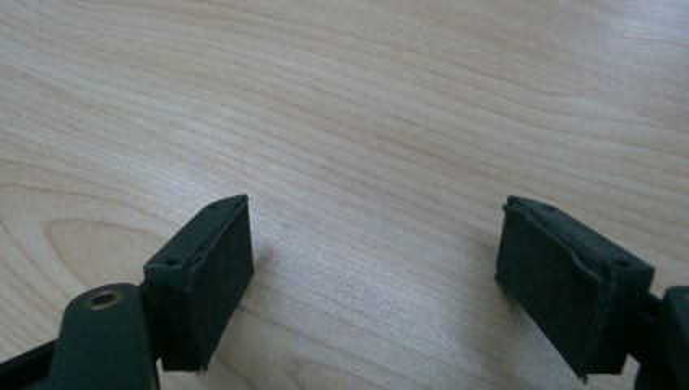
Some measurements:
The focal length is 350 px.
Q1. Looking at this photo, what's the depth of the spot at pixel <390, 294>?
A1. about 10.1 cm

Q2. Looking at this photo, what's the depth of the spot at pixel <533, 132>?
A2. about 12.8 cm

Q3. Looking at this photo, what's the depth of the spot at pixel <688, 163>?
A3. about 12.1 cm

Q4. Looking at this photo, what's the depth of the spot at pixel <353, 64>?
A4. about 14.5 cm

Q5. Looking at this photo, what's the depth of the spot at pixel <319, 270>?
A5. about 10.4 cm

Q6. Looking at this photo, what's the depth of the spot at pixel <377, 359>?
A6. about 9.3 cm

